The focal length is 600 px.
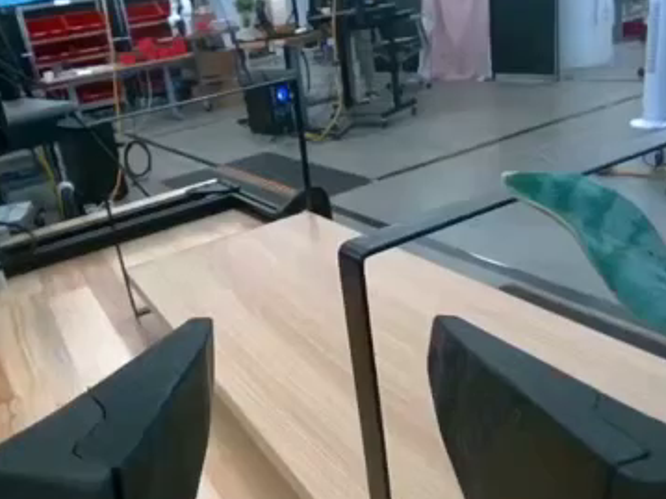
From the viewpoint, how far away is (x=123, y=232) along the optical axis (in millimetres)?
669

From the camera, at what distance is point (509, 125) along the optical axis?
3036mm

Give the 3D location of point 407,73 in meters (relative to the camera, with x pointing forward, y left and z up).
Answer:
(3.372, -0.403, 0.983)

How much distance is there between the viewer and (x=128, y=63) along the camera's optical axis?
275.9 centimetres

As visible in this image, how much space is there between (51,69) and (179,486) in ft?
9.701

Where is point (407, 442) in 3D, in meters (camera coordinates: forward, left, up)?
(0.266, -0.031, -0.084)

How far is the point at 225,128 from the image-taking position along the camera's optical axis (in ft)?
10.176

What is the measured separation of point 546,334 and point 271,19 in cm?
302.6

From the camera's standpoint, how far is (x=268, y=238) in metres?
0.501

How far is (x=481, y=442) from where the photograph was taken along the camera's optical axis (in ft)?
0.284

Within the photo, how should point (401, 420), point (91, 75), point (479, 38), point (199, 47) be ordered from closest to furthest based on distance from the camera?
point (401, 420) < point (91, 75) < point (199, 47) < point (479, 38)

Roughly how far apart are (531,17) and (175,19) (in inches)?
78.41

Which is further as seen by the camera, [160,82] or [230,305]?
[160,82]

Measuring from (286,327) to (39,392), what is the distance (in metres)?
0.193

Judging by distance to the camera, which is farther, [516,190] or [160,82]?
[160,82]

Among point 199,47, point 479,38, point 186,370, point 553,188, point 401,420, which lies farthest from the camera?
point 479,38

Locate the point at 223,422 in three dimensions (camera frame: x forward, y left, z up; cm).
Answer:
(36.1, 6.8, -10.6)

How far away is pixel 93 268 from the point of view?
605 mm

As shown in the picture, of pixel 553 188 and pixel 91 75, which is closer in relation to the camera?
pixel 553 188

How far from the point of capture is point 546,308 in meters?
0.360

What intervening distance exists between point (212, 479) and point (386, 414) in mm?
107

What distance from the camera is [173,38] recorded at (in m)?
2.936

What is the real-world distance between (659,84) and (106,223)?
2688 mm
